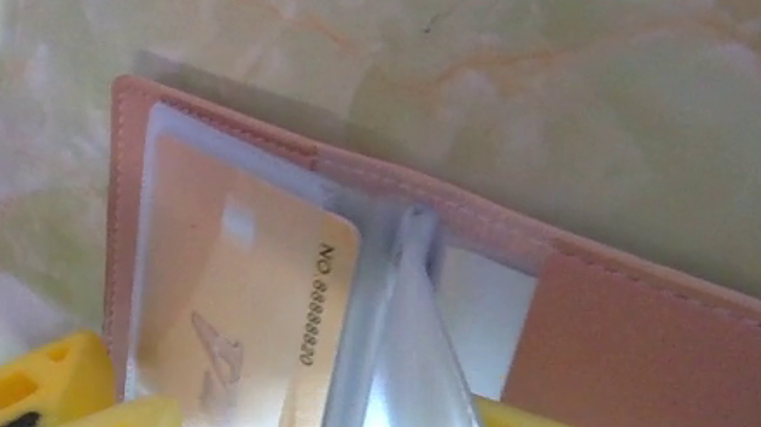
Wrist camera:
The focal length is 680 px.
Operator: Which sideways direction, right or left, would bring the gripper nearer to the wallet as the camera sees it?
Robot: right
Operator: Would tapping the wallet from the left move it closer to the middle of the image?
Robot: no
